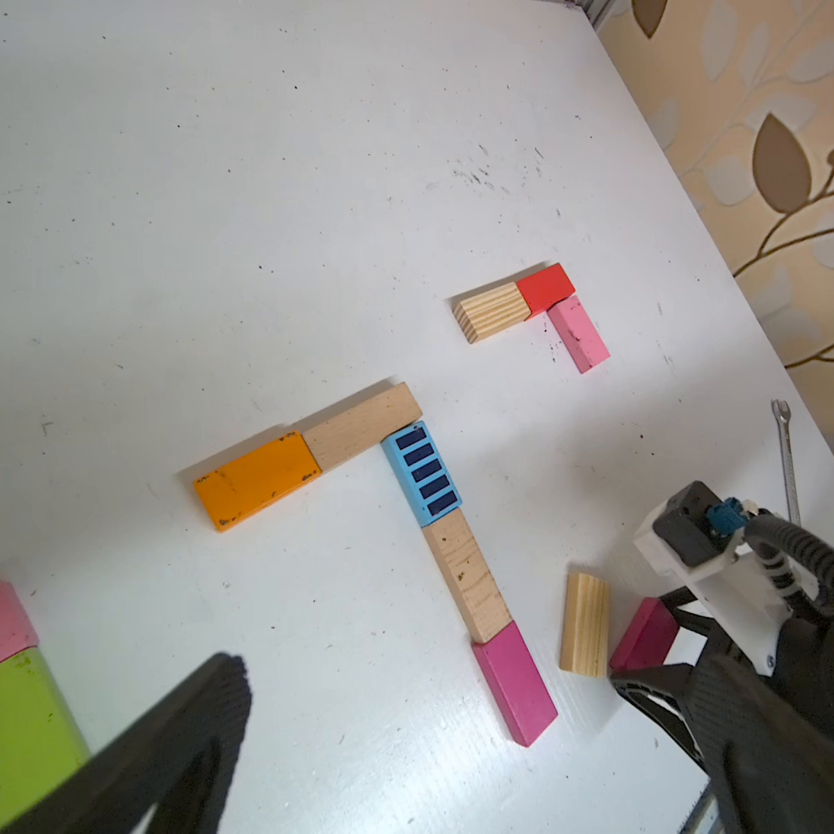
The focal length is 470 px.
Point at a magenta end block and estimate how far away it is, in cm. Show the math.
Position in the image: (513, 682)
Endpoints: (493, 696), (539, 674)
Apparent size = √((539 - 493)² + (696 - 674)²) = 51 px
True size ≈ 3.0 cm
Depth = focal length · true size / apparent size = 470 · 3.0 / 51 = 27.6 cm
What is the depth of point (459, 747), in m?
0.266
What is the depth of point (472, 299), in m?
0.357
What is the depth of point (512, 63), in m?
0.502
